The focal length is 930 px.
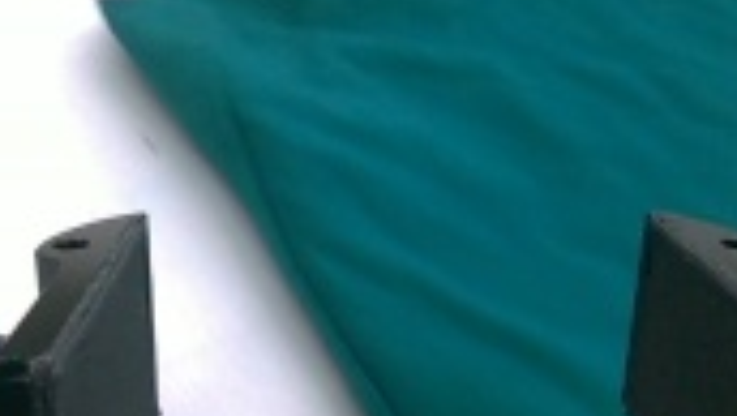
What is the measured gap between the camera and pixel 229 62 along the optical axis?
22.0 cm

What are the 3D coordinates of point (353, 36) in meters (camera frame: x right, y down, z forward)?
(-0.004, -0.042, 0.233)

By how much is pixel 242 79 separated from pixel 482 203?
0.062 m

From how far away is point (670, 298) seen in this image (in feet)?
0.349

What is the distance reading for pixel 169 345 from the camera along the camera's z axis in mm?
181

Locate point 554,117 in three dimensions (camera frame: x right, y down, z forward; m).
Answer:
(0.043, -0.021, 0.224)

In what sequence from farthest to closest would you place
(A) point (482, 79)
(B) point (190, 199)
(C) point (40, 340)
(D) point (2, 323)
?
(A) point (482, 79)
(B) point (190, 199)
(D) point (2, 323)
(C) point (40, 340)

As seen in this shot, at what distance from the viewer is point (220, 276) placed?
19.3cm

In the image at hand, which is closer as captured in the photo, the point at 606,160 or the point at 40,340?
the point at 40,340

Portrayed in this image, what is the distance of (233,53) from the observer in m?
0.222

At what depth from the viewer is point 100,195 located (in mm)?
202

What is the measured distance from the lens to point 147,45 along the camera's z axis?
8.71 inches

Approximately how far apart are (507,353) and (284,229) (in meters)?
0.052

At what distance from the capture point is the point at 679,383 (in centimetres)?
10.1

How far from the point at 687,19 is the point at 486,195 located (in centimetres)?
8.9

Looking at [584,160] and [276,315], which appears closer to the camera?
[276,315]

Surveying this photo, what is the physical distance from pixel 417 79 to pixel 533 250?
0.172 ft
